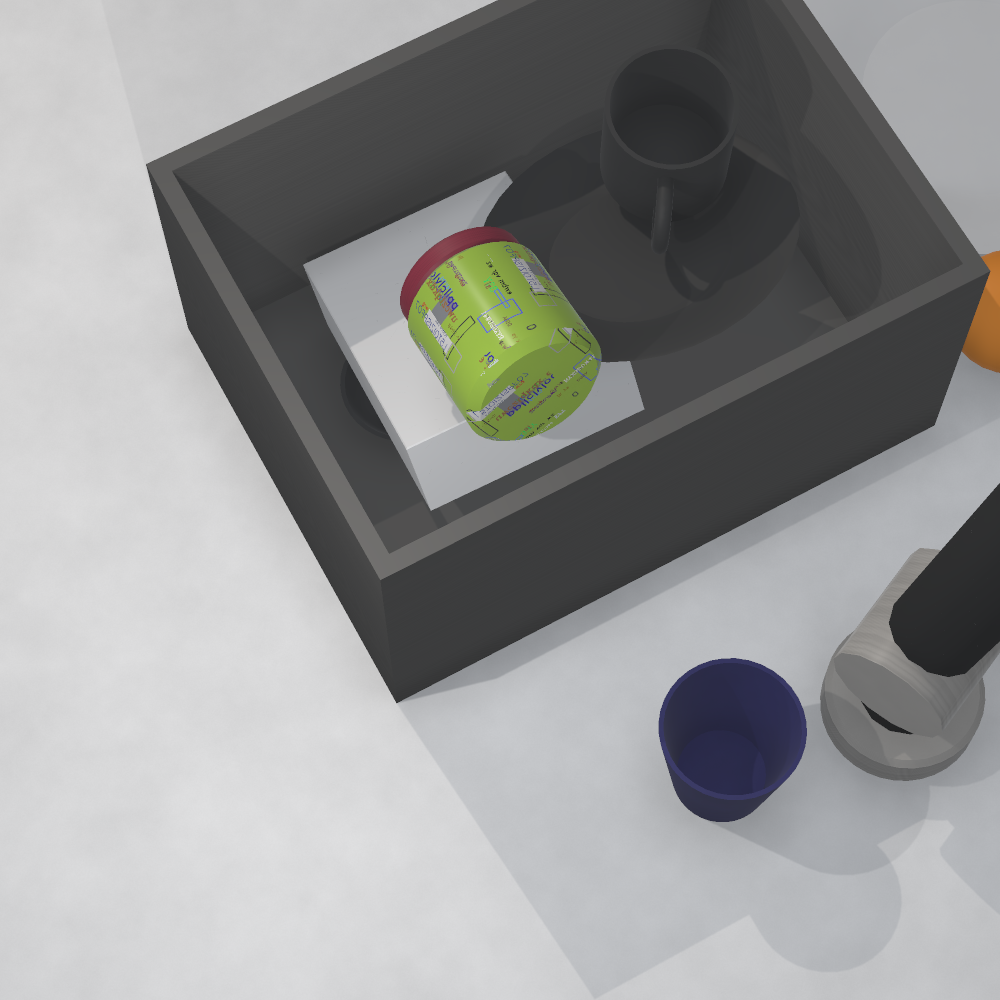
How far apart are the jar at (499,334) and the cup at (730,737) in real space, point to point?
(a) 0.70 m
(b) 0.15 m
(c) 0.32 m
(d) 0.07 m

c

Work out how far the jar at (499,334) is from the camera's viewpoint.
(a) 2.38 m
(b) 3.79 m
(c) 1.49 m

c

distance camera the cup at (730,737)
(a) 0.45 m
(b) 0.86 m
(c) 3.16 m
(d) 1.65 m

d

